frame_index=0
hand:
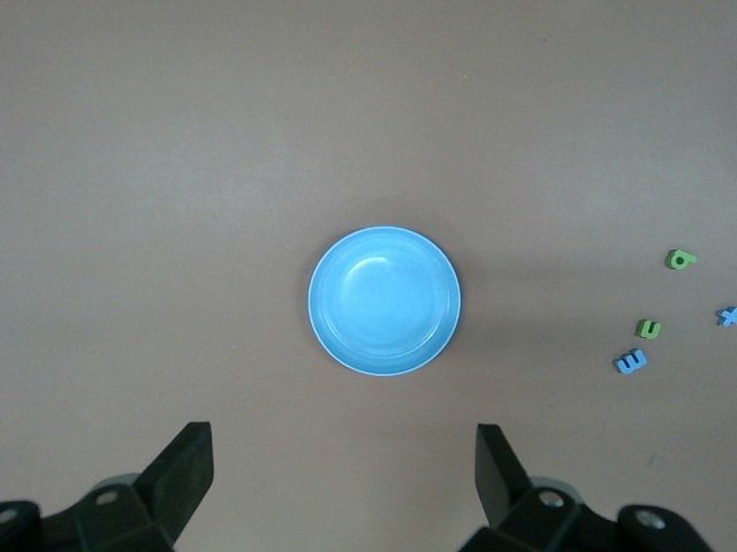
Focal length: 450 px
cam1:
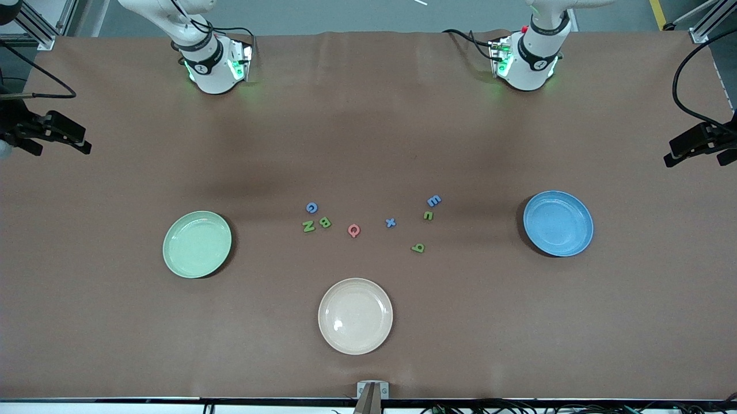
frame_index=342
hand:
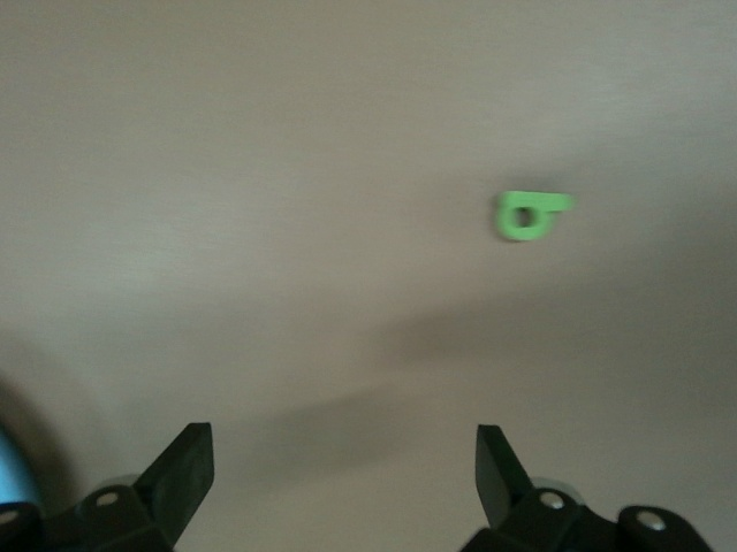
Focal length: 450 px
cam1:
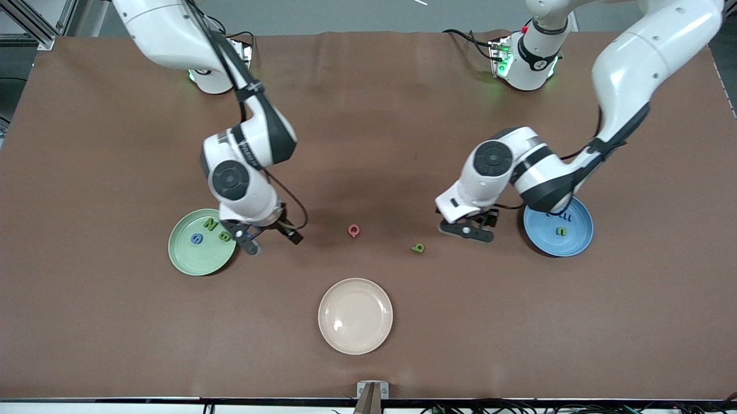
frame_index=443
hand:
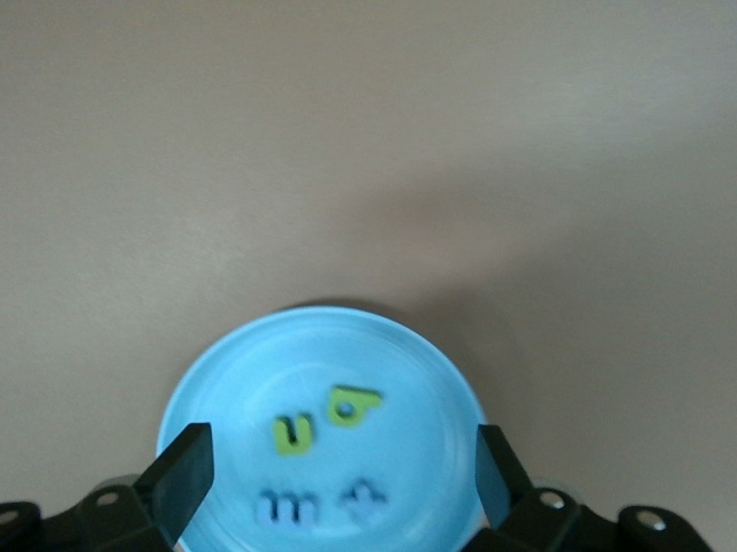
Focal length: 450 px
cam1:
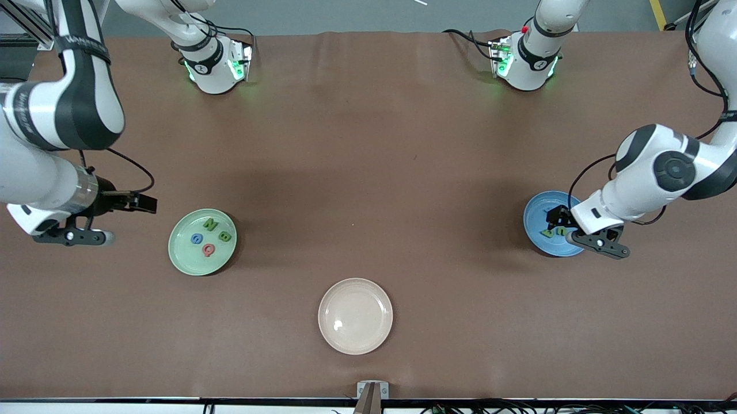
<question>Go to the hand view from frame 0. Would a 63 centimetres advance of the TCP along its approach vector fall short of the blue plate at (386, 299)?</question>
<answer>no</answer>
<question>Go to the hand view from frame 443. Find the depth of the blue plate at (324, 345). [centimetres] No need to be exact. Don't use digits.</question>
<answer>twenty-eight centimetres</answer>
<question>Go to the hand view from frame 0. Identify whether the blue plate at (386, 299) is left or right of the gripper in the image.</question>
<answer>right</answer>
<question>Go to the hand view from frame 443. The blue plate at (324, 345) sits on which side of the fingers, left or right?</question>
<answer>left</answer>
